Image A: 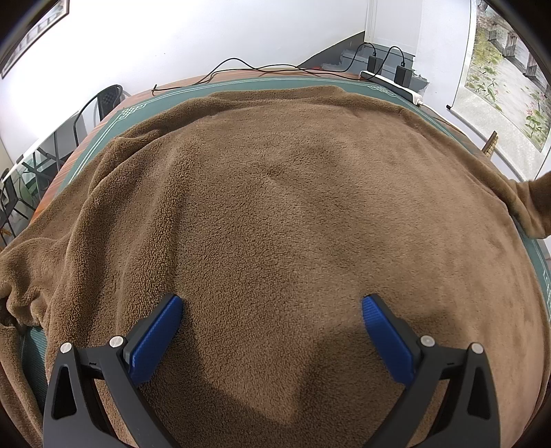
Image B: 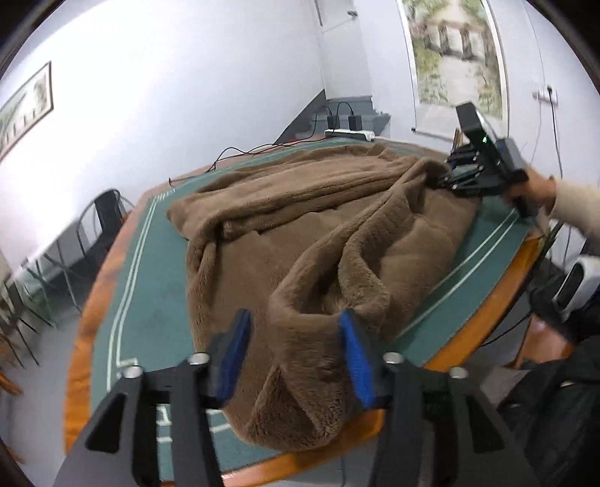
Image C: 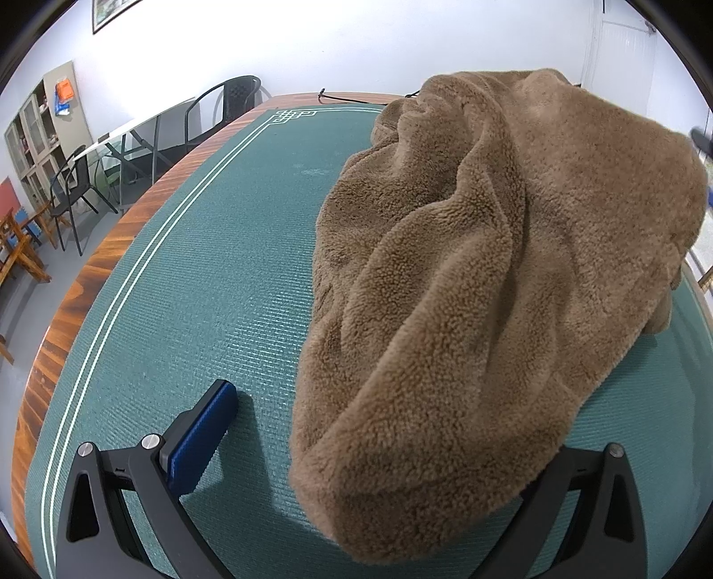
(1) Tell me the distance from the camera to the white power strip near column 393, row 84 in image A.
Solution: Somewhere near 43.9 centimeters.
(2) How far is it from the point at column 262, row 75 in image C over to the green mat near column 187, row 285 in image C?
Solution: Around 197.5 centimeters.
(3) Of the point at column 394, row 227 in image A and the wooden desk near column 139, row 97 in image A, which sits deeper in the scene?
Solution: The wooden desk near column 139, row 97 in image A is farther.
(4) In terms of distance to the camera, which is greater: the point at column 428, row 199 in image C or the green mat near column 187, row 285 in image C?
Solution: The more distant is the green mat near column 187, row 285 in image C.
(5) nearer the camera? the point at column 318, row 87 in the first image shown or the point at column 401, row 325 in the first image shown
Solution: That would be the point at column 401, row 325 in the first image shown.
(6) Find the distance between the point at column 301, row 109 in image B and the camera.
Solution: The depth is 207.8 centimeters.
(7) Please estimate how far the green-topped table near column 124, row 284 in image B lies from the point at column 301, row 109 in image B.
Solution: I'd say 242.6 centimeters.
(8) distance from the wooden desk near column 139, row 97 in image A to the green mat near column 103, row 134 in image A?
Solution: It's about 26.7 centimeters.
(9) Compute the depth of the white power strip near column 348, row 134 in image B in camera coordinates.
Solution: 81.2 centimeters or so.
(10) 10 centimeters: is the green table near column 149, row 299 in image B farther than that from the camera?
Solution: yes
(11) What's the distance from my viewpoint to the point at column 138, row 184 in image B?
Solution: Maybe 169.8 centimeters.
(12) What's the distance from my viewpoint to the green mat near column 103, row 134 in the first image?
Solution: Somewhere near 28.6 centimeters.
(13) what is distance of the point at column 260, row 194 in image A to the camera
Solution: The depth is 14.4 centimeters.
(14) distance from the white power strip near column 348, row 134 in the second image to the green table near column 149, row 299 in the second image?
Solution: My estimate is 87.8 centimeters.
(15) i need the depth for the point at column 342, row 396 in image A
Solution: Around 7.1 centimeters.
